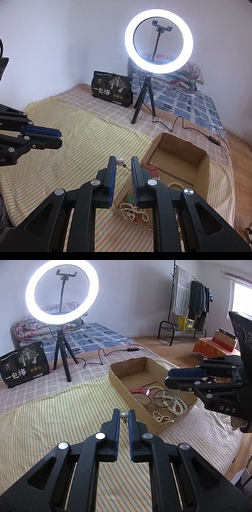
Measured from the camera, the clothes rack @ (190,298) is 1541 mm away.
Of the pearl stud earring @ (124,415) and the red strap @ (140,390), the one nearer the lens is the pearl stud earring.
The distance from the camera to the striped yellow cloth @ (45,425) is 257 mm.
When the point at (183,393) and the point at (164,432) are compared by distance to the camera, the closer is the point at (164,432).
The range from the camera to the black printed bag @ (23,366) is 352 mm.
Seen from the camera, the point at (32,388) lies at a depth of 357 mm.
